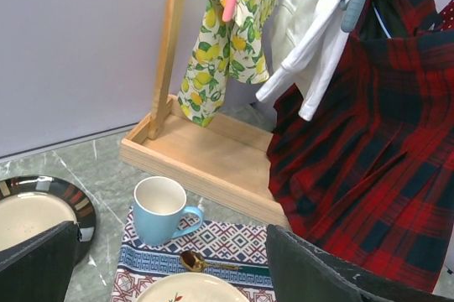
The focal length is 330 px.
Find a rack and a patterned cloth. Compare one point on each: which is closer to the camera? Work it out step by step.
Rack: at (217, 160), depth ≈ 76.0 cm
Patterned cloth: at (227, 50), depth ≈ 45.9 cm
Compare the depths: 45.9 < 76.0
Answer: patterned cloth
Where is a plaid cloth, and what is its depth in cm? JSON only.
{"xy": [362, 177], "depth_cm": 45.8}
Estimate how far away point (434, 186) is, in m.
0.361
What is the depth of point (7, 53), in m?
0.540
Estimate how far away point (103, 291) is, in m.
0.506
